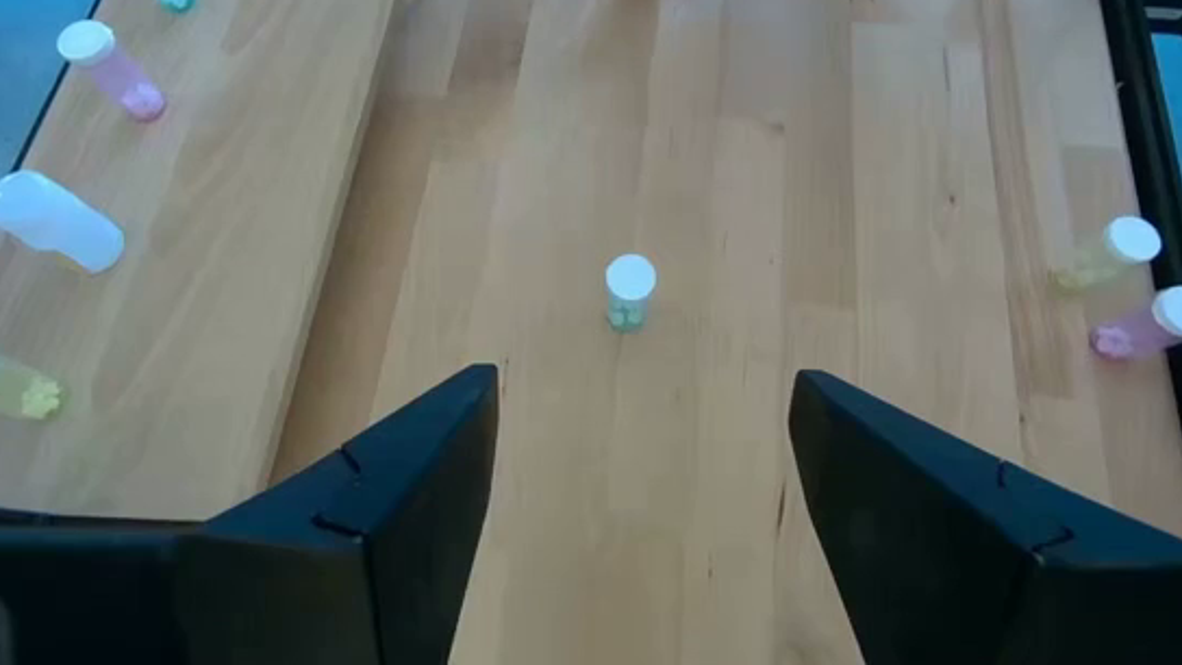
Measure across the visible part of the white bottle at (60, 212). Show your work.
True span ≈ 3.3 cm
Opposite edges: (39, 249), (72, 193)
Span in pixels = √((72 - 39)² + (249 - 193)²) = 65 px
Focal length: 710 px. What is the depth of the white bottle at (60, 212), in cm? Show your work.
Depth = focal length · true span / span in pixels = 710 · 3.3 / 65 = 36.0 cm
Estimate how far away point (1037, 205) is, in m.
0.461
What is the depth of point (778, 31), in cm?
51.2
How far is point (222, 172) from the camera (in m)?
0.415
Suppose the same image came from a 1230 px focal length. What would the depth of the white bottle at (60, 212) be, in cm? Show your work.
Depth = focal length · true span / span in pixels = 1230 · 3.3 / 65 = 62.4 cm
